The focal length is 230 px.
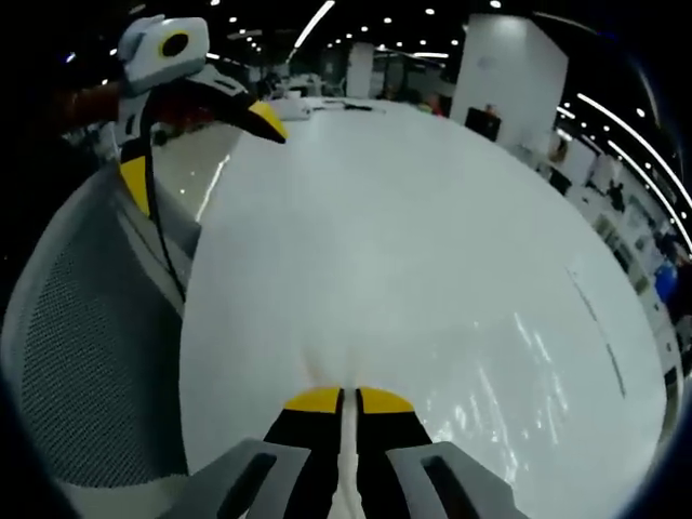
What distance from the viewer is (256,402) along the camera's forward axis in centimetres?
14.4

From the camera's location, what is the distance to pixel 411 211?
0.314 m

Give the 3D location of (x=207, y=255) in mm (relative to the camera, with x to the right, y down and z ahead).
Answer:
(-163, -24, 231)

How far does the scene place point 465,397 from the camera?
0.156 metres

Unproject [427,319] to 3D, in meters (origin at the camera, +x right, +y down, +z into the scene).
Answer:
(0.076, 0.041, 0.204)

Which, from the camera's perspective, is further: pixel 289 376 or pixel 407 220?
pixel 407 220

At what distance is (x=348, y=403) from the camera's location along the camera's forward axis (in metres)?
0.152

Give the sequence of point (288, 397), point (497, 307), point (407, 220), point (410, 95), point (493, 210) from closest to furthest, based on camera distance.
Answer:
point (288, 397), point (497, 307), point (407, 220), point (493, 210), point (410, 95)

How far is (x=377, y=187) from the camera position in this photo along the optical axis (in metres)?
0.349

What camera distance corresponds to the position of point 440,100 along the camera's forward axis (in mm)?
2199

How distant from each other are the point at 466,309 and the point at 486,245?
0.131 m

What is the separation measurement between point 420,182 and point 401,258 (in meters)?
0.218

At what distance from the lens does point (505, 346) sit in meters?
0.186

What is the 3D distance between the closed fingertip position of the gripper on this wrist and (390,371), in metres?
0.053

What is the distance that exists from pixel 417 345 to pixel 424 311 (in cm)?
3.6

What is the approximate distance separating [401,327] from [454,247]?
0.145 meters

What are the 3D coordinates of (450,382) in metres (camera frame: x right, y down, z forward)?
(0.088, 0.090, 0.165)

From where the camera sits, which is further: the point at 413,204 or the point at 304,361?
the point at 413,204

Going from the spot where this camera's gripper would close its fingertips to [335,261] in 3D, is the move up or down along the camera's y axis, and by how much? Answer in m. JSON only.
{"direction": "up", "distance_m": 0.071}

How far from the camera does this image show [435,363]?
6.91 inches

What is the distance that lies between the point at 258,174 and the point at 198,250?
0.197 meters

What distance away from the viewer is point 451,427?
0.458ft

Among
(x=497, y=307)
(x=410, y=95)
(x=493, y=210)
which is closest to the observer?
(x=497, y=307)

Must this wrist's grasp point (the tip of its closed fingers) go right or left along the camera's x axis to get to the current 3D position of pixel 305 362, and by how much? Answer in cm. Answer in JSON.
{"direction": "left", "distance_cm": 4.4}

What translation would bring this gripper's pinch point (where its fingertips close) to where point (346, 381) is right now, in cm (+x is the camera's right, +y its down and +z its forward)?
(-1.2, 2.5, 3.6)

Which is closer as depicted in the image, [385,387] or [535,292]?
[385,387]

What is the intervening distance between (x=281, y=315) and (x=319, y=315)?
3.4cm
